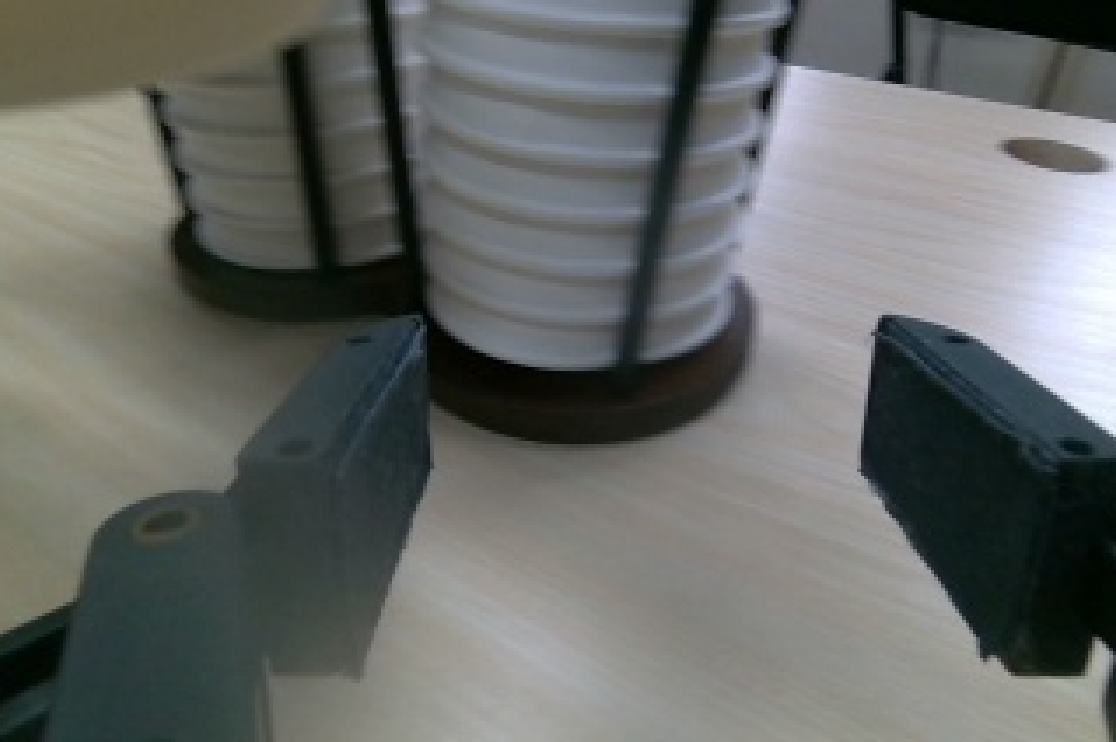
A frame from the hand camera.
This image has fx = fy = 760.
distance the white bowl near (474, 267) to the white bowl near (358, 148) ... 63 millimetres.
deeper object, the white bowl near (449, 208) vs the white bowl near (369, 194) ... The white bowl near (369, 194).
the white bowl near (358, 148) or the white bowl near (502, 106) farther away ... The white bowl near (358, 148).
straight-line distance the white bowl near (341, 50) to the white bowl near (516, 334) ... 92 millimetres.
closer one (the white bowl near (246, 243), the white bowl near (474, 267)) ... The white bowl near (474, 267).
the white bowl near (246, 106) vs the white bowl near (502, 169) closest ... The white bowl near (502, 169).
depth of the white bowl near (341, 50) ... 203 millimetres.
